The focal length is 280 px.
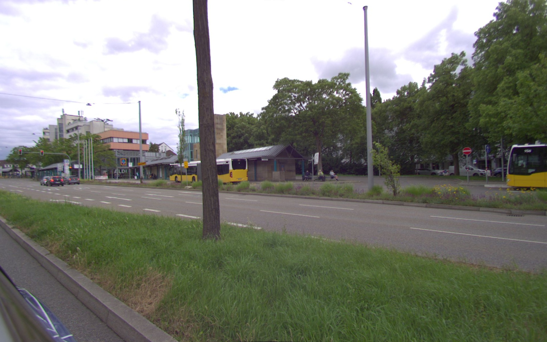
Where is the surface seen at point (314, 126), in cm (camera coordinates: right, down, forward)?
(546, -515, 3444)

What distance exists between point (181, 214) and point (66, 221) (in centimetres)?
405

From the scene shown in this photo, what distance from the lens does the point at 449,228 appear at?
7791 millimetres

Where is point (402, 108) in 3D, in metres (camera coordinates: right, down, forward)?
(21.17, -9.48, 45.29)

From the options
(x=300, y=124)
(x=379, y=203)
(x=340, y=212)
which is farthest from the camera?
(x=300, y=124)

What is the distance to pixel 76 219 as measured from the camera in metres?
7.61

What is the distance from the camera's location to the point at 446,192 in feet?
44.1

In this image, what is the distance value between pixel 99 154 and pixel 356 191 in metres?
80.4

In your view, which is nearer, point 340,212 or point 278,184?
point 340,212

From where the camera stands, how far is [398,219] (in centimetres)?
942

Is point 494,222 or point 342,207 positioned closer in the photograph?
point 494,222

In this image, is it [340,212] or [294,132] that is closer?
[340,212]

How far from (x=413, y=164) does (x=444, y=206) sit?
1508 inches

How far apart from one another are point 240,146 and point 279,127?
1615 inches

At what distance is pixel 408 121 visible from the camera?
148 feet

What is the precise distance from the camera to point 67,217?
7733 millimetres

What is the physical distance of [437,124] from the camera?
3455cm

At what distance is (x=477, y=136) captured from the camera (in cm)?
3148

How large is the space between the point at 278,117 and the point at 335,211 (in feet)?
72.8

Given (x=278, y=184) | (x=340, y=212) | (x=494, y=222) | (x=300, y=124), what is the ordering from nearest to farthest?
(x=494, y=222), (x=340, y=212), (x=278, y=184), (x=300, y=124)

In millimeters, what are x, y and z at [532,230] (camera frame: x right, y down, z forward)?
(6868, 1541, 7414)

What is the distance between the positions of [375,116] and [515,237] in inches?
1712

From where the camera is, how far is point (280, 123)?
32.1 metres
